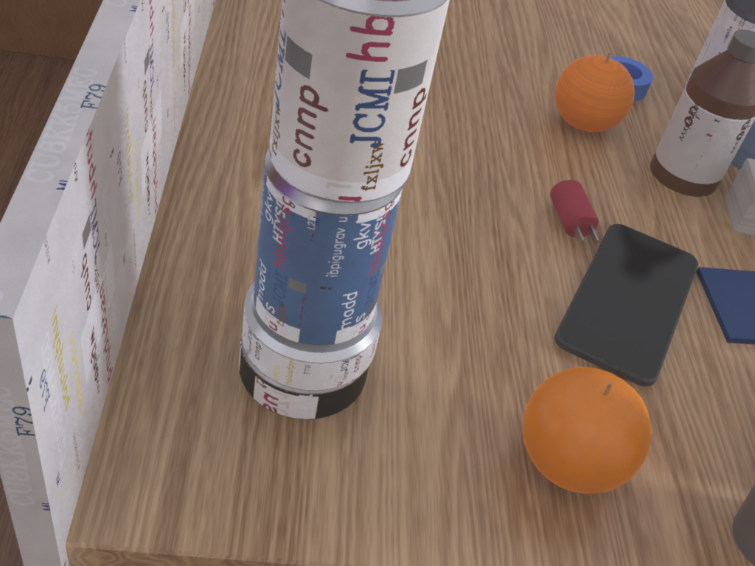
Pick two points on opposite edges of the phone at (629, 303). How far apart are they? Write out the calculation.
Actual size ≈ 7.7 cm
Edges: (581, 280), (676, 325)
Apparent size = √((676 − 581)² + (325 − 280)²) = 105 px
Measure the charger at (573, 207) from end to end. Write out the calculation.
Actual size ≈ 5.1 cm
Edges: (562, 181), (586, 235)
Apparent size = √((586 − 562)² + (235 − 181)²) = 59 px
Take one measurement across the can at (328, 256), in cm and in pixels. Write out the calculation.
Actual size ≈ 7.1 cm
Edges: (258, 240), (383, 269)
Apparent size = √((383 − 258)² + (269 − 240)²) = 128 px
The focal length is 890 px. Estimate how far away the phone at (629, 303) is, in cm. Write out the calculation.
Depth = focal length × actual size ÷ apparent size = 890 × 7.7 ÷ 105 = 65.3 cm
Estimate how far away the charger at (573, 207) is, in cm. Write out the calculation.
Depth = focal length × actual size ÷ apparent size = 890 × 5.1 ÷ 59 = 76.9 cm
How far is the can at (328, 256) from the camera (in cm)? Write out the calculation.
Depth = focal length × actual size ÷ apparent size = 890 × 7.1 ÷ 128 = 49.4 cm
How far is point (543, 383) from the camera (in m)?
0.55
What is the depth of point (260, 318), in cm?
52.4
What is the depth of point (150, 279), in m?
0.63
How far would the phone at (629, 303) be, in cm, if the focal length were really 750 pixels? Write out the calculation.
Depth = focal length × actual size ÷ apparent size = 750 × 7.7 ÷ 105 = 55.0 cm
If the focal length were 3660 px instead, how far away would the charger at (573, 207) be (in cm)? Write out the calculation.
Depth = focal length × actual size ÷ apparent size = 3660 × 5.1 ÷ 59 = 316.4 cm
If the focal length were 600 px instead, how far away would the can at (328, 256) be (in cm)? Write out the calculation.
Depth = focal length × actual size ÷ apparent size = 600 × 7.1 ÷ 128 = 33.3 cm
